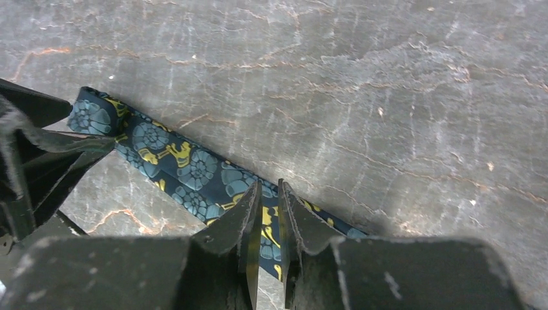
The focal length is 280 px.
Q: Check whether the distance from the camera to the surface at (x=527, y=70) exceeds 23 cm. Answer in JSON.
A: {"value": false}
Q: Estimate the camera's range to the surface at (x=243, y=44). Use centimetres. Answer in JSON.
A: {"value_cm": 24}
Q: What is the true 3D distance from the surface at (x=464, y=235) to the surface at (x=348, y=154), in centimetres? Answer in JSON.
A: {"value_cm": 9}
